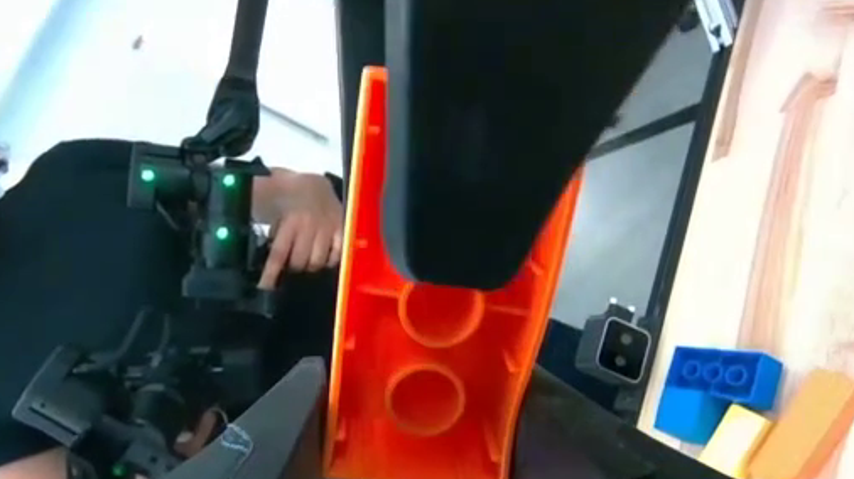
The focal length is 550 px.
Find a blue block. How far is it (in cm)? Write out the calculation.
Location: (735, 373)
Edges: (719, 397), (731, 349)
Size in the image = sqrt((731 - 719)**2 + (397 - 349)**2) = 49 px
True size ~ 3.3 cm
Distance = focal length * true size / size in the image = 550 * 3.3 / 49 = 37.0 cm
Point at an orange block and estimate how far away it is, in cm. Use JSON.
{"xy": [829, 402], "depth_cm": 30.1}
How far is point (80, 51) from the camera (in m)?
3.32
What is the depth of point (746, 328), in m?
0.38
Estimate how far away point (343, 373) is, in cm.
8.5
